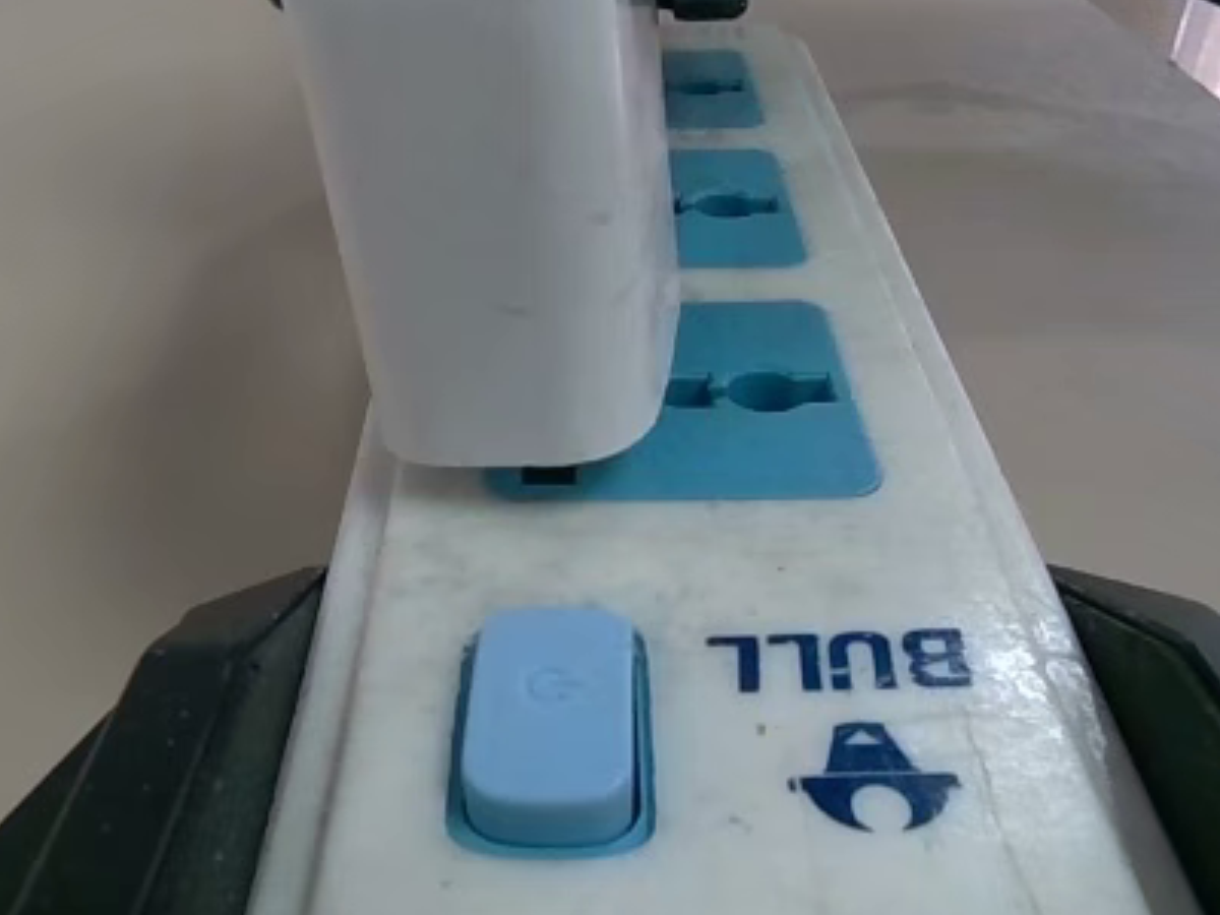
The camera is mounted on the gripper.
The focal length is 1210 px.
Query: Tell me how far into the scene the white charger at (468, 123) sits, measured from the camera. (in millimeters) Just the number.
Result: 77
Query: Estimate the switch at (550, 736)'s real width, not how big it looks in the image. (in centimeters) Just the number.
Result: 1.2
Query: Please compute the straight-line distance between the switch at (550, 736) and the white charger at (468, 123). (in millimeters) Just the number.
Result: 39
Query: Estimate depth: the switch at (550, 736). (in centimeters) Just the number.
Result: 7.5
